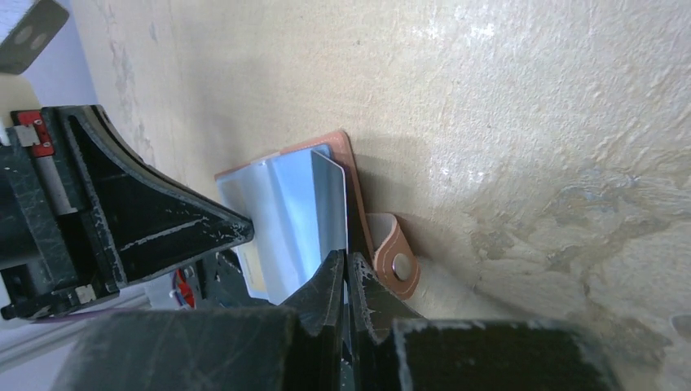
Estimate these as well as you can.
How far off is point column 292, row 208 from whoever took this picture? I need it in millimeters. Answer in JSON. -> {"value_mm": 205}
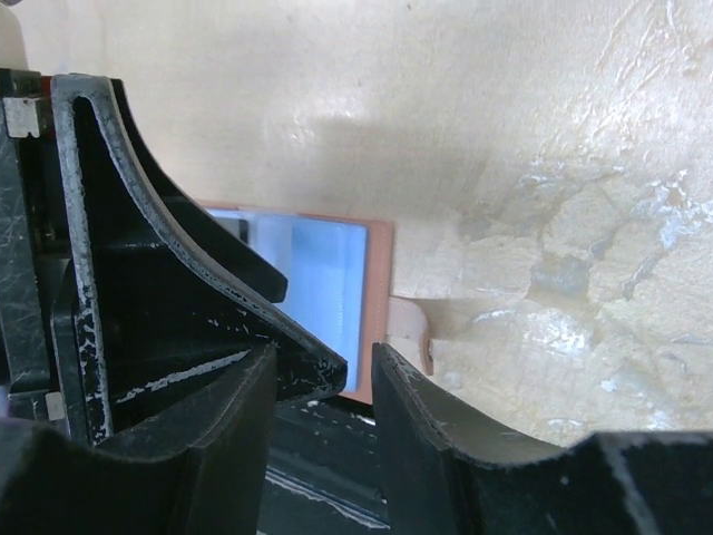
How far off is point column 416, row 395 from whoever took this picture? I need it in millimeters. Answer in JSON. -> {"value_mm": 99}
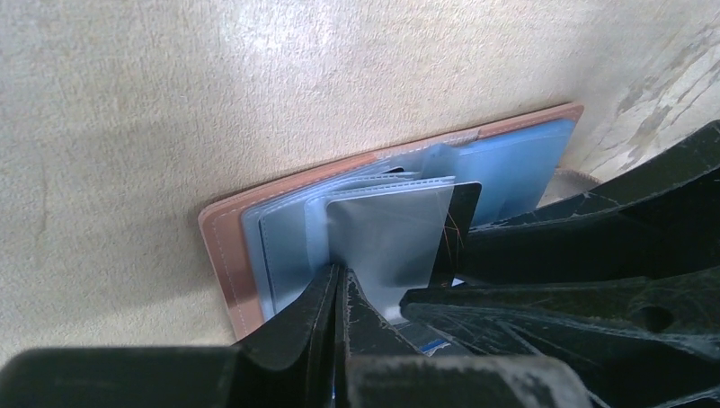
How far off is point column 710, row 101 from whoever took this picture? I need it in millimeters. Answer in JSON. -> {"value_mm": 243}
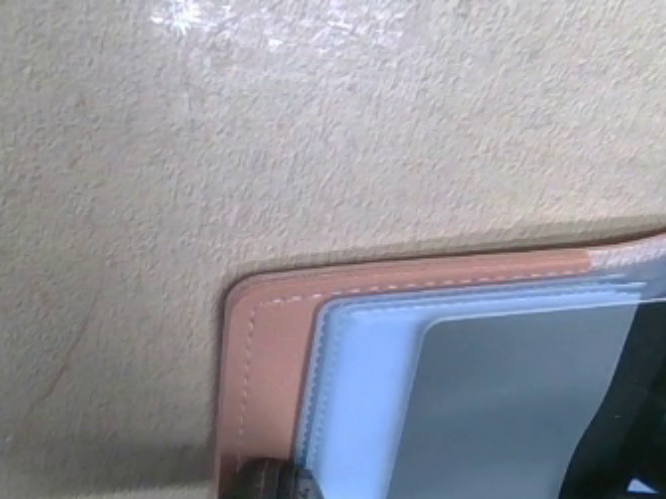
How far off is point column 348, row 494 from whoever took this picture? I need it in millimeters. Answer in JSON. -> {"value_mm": 149}
